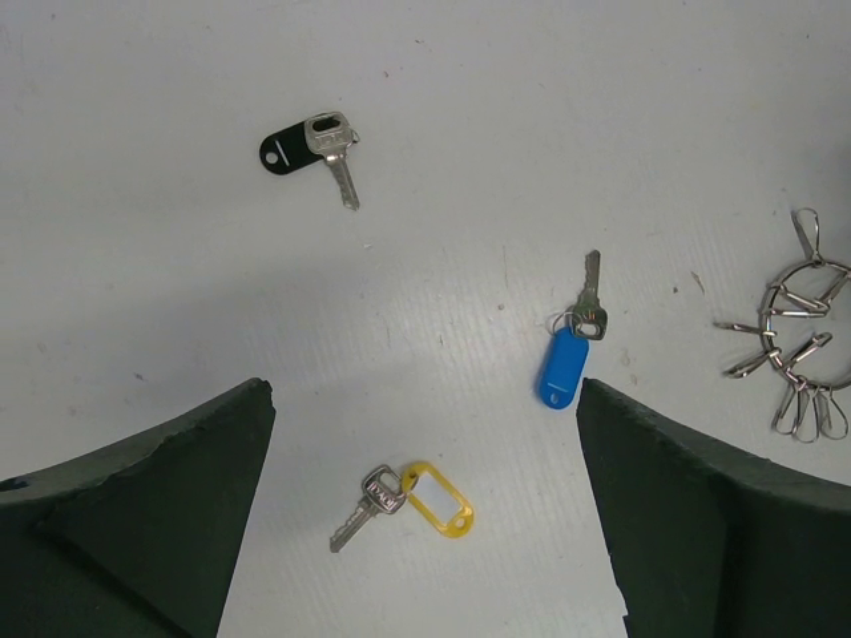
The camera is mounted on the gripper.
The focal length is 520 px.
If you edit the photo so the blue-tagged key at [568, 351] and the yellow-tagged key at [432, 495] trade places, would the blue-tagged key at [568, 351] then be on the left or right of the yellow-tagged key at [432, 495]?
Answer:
left
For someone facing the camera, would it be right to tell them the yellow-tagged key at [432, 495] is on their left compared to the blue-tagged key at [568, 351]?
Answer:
no
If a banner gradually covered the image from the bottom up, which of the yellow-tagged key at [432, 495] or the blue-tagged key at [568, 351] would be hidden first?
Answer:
the yellow-tagged key
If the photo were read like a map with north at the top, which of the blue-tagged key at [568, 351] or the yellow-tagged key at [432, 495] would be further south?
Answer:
the yellow-tagged key
